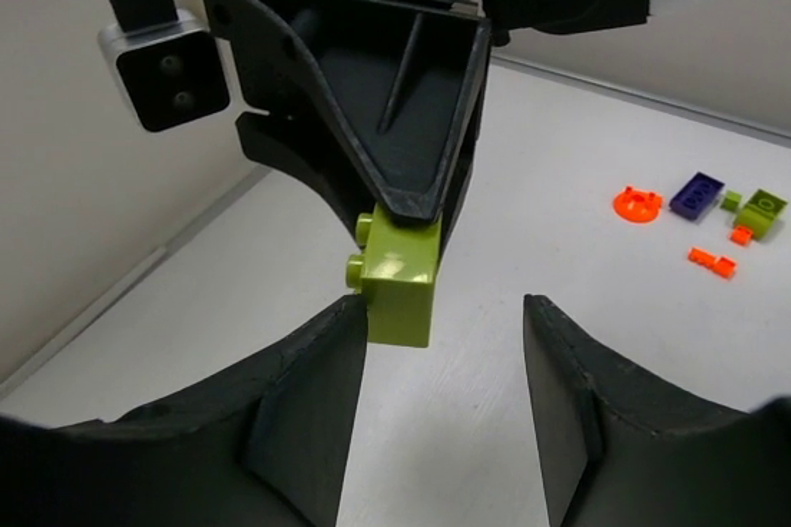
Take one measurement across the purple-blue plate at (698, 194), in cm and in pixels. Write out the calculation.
True size ≈ 4.0 cm
Edge pixels: (684, 184), (710, 210)
Size in the image = sqrt((710 - 684)^2 + (210 - 184)^2) = 37 px
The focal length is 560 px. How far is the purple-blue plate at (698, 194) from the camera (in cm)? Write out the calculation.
Depth = focal length * true size / size in the image = 560 * 4.0 / 37 = 60.5 cm
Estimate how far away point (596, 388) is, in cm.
8.3
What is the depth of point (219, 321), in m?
0.48
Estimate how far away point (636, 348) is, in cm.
46.5
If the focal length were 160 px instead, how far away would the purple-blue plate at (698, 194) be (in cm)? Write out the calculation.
Depth = focal length * true size / size in the image = 160 * 4.0 / 37 = 17.3 cm
